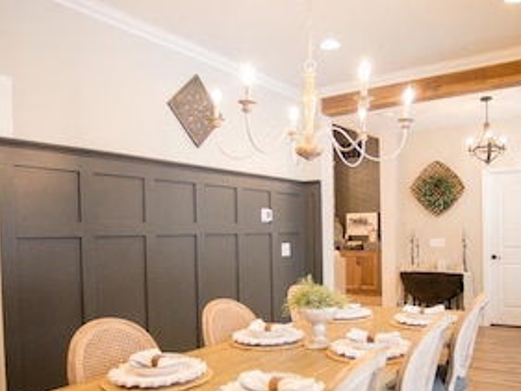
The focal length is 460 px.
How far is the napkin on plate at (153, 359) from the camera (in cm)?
173.4
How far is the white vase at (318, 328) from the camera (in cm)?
216.4
